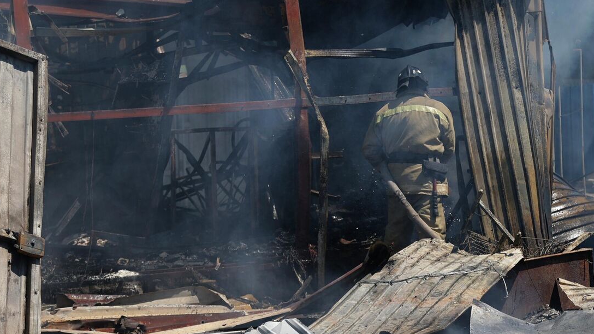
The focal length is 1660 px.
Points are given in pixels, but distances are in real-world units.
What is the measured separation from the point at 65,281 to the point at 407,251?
4.64 metres

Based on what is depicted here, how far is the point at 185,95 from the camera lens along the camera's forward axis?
27157 mm

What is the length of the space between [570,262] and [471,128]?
3.04 metres

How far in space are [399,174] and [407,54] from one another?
2.28 m

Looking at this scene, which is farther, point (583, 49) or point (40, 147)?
point (583, 49)

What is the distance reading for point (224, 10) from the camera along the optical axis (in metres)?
19.2

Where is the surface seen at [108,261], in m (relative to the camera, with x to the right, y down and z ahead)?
(-2.15, 1.08, 19.01)

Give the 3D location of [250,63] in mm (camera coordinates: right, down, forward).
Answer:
(-582, -1314, 20940)

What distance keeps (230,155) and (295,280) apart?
14.5 ft

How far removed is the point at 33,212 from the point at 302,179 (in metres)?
9.19

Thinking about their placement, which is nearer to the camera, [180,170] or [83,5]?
[83,5]

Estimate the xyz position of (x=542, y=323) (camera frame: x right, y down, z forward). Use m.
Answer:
(1.77, 1.13, 11.88)

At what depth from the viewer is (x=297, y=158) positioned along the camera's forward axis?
17516 mm

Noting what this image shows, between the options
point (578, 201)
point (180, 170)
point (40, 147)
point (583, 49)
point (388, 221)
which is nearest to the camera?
point (40, 147)

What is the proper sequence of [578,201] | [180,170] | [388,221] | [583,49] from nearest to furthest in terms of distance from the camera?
[388,221] < [578,201] < [180,170] < [583,49]

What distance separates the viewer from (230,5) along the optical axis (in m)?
19.1

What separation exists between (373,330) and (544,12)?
6.27m

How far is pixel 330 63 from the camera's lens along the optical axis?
21.2 metres

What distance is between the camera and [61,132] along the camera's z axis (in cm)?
1967

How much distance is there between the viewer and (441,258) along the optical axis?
14209mm

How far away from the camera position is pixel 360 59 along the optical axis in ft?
70.1

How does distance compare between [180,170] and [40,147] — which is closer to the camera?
[40,147]

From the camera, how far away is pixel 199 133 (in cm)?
2731
